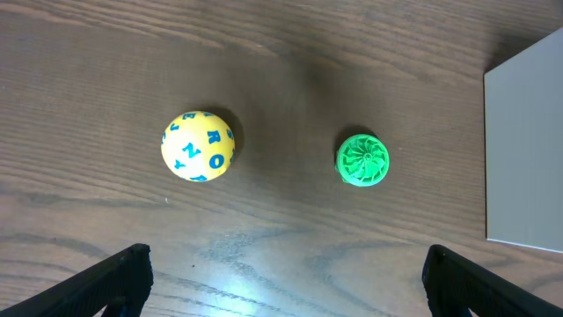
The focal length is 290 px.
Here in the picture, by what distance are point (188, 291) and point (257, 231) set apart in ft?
0.293

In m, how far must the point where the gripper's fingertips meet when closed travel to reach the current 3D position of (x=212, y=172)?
0.170

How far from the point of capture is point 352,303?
28.5 centimetres

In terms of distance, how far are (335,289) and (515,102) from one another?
254mm

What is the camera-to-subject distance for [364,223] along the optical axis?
0.975 feet

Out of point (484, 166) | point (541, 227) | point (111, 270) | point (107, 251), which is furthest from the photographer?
point (484, 166)

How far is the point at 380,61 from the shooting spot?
32.4cm

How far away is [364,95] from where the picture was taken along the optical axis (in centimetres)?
31.8

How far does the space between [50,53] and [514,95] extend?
1.603ft

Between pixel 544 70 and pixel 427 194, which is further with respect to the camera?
pixel 427 194

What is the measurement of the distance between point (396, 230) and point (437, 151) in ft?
0.323

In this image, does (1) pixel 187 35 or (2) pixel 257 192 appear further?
(1) pixel 187 35

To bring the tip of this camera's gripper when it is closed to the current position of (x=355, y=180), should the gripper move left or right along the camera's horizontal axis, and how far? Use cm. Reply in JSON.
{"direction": "right", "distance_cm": 7.1}

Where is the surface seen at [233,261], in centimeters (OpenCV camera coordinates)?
(-5.0, 10.3, 28.7)

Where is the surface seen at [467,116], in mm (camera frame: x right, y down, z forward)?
(207, -48, 318)

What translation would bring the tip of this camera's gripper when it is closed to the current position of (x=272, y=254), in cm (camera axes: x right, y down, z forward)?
(-1.0, 6.3, 19.4)

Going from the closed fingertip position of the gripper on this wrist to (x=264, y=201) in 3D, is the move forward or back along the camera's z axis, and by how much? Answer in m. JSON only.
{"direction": "forward", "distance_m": 0.202}

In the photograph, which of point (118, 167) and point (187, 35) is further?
point (187, 35)

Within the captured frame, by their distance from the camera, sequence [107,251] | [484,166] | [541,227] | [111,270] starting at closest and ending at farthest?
[111,270]
[541,227]
[107,251]
[484,166]

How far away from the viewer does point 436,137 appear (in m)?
0.314

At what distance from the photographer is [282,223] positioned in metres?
0.294

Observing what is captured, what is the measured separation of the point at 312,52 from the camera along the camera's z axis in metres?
0.323

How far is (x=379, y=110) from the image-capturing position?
0.316 m

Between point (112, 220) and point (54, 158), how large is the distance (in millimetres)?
92

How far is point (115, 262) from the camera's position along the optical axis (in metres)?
0.078

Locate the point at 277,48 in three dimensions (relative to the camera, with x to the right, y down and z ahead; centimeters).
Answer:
(-0.7, -12.5, 32.3)

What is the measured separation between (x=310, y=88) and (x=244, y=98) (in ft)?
0.241
